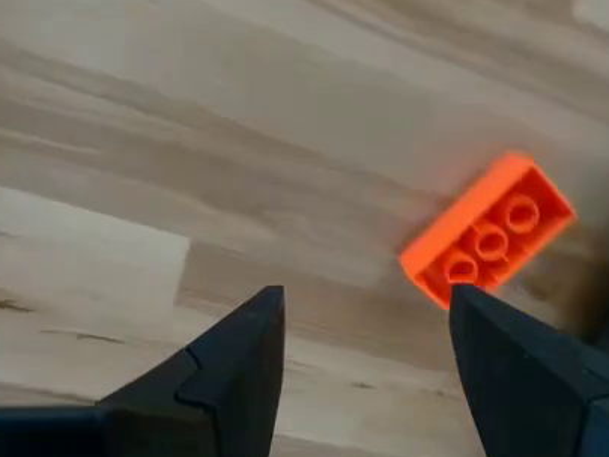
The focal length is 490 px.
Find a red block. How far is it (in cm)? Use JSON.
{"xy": [487, 232], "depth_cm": 19.0}
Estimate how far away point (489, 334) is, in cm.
8.5
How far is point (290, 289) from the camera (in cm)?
21.4
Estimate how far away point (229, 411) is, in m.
0.065
